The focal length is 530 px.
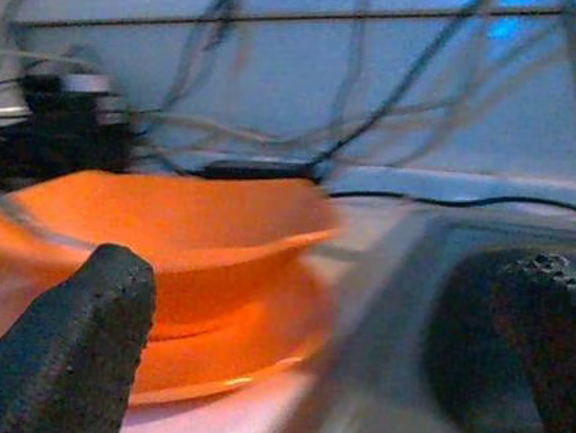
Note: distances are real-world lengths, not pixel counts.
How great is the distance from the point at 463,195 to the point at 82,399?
0.540 meters

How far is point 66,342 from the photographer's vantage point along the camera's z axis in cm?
6.9

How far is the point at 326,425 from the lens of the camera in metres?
0.195

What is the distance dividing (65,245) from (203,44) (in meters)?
0.464

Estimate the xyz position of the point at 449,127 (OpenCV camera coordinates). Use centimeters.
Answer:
(16.8, -9.3, 55.5)

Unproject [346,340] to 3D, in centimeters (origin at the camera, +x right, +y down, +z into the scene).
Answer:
(2.9, 6.1, 26.4)

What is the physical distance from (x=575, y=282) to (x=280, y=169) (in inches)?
20.79

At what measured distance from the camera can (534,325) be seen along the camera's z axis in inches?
3.50

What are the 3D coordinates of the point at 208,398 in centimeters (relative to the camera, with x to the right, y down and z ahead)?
(-3.1, 7.1, 20.9)

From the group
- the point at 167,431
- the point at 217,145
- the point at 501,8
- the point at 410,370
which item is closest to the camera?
the point at 167,431

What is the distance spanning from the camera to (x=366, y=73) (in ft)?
1.869

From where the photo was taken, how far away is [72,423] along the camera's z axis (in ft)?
0.222

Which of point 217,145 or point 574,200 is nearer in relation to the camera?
point 574,200

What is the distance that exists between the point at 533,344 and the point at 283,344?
0.563 feet

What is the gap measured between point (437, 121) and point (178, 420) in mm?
448

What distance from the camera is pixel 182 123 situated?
2.289ft

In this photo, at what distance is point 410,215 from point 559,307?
45.4 centimetres

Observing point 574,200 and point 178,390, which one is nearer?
point 178,390

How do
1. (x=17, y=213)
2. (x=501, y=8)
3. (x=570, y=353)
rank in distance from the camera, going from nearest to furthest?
1. (x=570, y=353)
2. (x=17, y=213)
3. (x=501, y=8)

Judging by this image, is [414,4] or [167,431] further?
[414,4]

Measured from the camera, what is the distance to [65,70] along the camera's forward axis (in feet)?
2.440

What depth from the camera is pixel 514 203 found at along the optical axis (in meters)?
0.545

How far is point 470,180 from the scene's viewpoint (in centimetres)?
56.0
